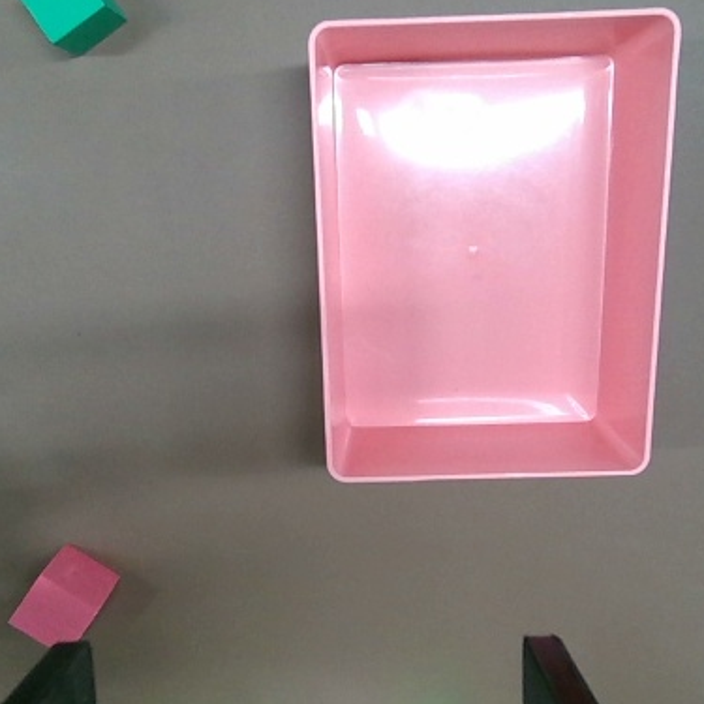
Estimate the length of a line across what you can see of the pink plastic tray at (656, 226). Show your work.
Physical size ≈ 32.4 cm
Opposite edges: (493, 17), (507, 477)
Size in pixels = √((507 - 493)² + (477 - 17)²) = 460 px
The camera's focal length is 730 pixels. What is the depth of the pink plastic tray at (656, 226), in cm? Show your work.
Distance = focal length × physical size / size in pixels = 730 × 32.4 / 460 = 51.4 cm
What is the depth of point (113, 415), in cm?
64.6
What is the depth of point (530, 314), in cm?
61.6
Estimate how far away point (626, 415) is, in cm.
57.6
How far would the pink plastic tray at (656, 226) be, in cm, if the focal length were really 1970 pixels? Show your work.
Distance = focal length × physical size / size in pixels = 1970 × 32.4 / 460 = 138.8 cm
